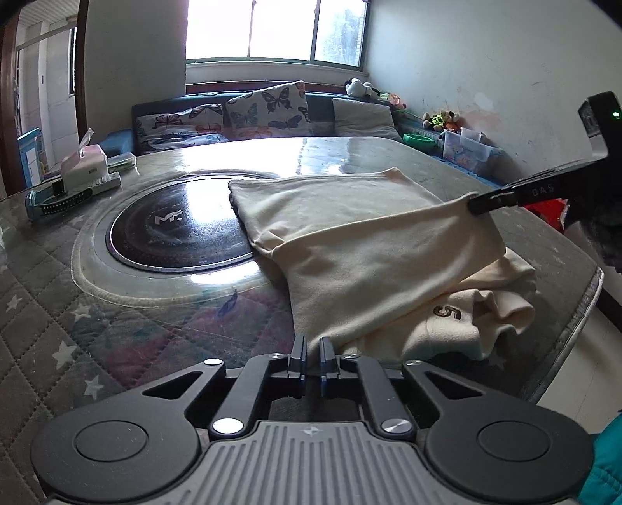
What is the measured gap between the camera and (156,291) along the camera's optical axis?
0.697 ft

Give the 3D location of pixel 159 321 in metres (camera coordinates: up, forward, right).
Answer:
(-0.034, 0.187, -0.111)

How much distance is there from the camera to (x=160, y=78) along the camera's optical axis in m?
1.481

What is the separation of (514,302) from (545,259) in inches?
8.71

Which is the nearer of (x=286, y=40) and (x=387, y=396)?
(x=387, y=396)

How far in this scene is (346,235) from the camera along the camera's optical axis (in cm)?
23.4

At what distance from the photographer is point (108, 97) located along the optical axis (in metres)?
1.348

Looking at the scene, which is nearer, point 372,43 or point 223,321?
point 223,321

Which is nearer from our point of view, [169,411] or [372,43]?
[169,411]

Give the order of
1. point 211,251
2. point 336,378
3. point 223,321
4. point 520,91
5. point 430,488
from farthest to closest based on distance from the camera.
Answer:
point 520,91 > point 211,251 > point 223,321 > point 336,378 > point 430,488

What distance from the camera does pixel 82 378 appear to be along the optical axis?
0.134 m

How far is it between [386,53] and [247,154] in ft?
10.054

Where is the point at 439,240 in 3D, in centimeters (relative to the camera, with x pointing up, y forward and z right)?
(2.9, 22.5, 10.6)

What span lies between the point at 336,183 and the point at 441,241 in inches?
8.90

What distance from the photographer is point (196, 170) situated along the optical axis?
17.30 inches

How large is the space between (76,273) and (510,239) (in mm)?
545

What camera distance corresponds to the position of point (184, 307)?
20.1 cm

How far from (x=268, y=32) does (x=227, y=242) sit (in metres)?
3.099

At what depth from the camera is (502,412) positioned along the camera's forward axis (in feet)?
0.184

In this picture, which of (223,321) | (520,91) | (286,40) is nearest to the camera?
(223,321)

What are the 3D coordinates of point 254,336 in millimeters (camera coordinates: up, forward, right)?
(-42, 187, -39)

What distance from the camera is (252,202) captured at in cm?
33.8

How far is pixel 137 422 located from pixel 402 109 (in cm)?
302.3
